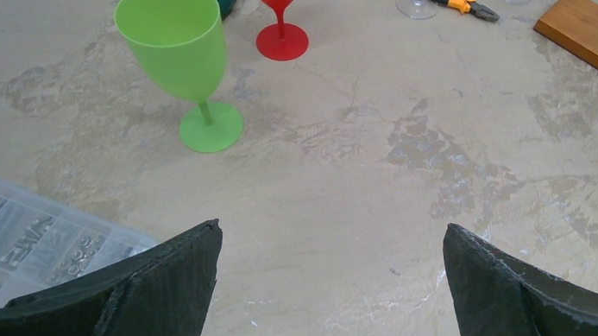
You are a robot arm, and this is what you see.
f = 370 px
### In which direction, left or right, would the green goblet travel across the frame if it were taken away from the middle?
Left

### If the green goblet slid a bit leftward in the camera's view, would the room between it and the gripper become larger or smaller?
Larger

